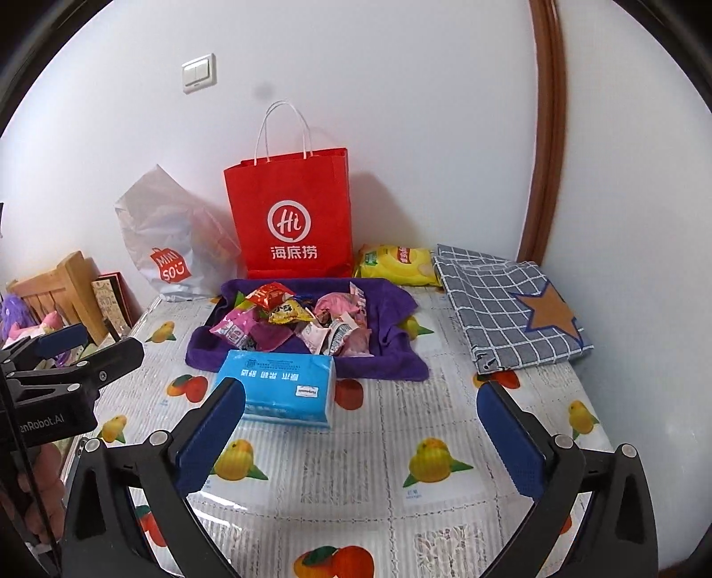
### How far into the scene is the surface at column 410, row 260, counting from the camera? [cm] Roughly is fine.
Around 57 cm.

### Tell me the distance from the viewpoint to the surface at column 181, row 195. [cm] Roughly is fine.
Looks like 43 cm.

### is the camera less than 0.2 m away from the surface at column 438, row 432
no

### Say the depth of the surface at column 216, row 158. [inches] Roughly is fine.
20 in.

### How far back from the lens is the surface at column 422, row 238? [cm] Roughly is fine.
I'd say 64 cm.

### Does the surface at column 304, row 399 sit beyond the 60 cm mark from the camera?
no

